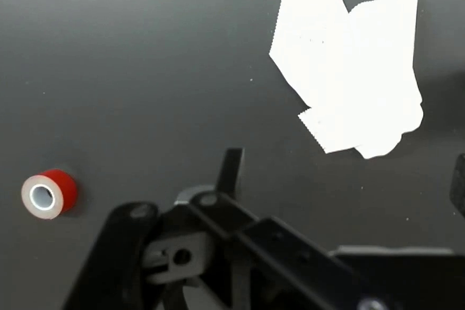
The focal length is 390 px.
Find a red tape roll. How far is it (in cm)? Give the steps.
Pixel: (50, 187)
Edges: (38, 174), (61, 213)
Size in the image = sqrt((61 - 38)^2 + (213 - 174)^2) = 45 px
True size ≈ 5.0 cm
Depth = focal length * true size / size in the image = 390 * 5.0 / 45 = 43.3 cm
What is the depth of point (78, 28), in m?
0.419
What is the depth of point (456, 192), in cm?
15.5
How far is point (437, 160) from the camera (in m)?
0.387
